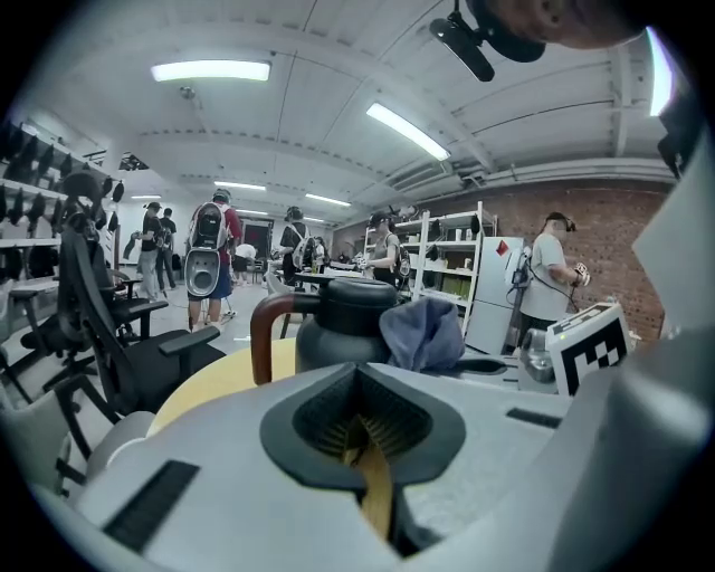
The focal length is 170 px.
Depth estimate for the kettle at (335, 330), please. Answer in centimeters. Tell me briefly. 16 centimetres or so.
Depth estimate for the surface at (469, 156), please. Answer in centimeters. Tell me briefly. 206 centimetres or so.
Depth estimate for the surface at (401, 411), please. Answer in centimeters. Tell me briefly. 7 centimetres or so.
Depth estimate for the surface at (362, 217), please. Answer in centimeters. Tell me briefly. 517 centimetres or so.
